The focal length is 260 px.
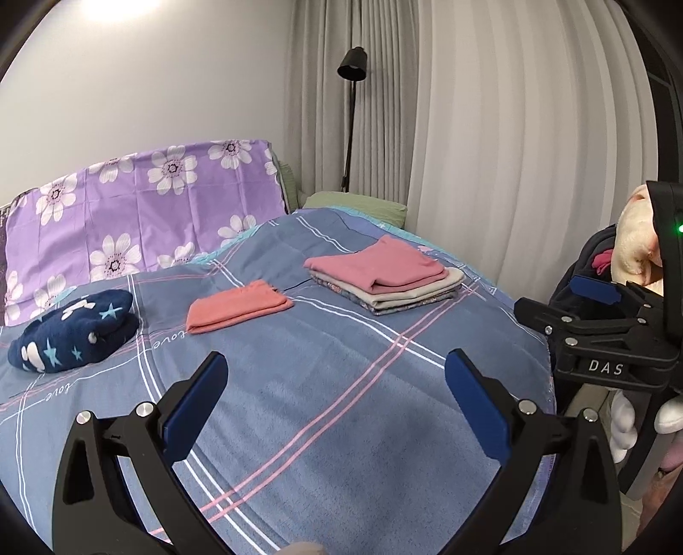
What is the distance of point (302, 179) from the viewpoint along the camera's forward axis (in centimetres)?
153.2

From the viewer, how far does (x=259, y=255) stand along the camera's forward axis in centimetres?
78.0

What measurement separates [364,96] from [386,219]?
64.7 centimetres

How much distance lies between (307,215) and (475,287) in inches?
23.77

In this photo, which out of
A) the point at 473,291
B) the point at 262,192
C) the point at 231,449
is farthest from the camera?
the point at 262,192

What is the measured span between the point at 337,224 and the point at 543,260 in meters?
0.794

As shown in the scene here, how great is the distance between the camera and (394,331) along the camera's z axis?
0.379m

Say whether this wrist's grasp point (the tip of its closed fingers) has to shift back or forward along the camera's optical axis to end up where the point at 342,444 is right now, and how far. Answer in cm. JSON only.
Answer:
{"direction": "forward", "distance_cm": 10.2}

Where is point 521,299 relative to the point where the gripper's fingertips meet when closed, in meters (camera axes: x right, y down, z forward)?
(0.112, -0.022, 0.004)

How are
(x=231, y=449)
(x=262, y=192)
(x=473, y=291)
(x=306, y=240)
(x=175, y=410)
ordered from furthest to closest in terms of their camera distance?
(x=262, y=192), (x=306, y=240), (x=473, y=291), (x=231, y=449), (x=175, y=410)

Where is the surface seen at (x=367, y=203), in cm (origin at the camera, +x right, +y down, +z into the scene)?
(11.3, -31.6, 107.1)

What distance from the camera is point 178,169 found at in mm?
953

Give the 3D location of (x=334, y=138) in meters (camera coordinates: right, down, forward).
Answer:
(-0.029, -0.756, 1.288)

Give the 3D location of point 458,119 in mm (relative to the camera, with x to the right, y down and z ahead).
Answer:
(451, -607, 802)

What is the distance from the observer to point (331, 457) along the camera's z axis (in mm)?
219

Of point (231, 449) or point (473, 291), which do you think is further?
point (473, 291)

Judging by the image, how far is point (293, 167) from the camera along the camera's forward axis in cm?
155.7

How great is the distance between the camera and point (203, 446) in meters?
0.206

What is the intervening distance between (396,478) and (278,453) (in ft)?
0.390

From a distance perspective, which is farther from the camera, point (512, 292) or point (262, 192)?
point (262, 192)

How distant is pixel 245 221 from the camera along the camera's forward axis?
1.144m

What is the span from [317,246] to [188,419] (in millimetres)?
746

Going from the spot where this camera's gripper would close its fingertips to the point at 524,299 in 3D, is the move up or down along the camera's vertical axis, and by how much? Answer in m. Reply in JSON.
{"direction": "up", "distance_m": 0.022}

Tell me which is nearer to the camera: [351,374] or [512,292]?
[351,374]

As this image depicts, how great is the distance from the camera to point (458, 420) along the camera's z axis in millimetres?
241

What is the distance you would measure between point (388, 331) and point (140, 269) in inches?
37.42

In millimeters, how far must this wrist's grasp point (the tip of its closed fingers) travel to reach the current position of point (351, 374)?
205
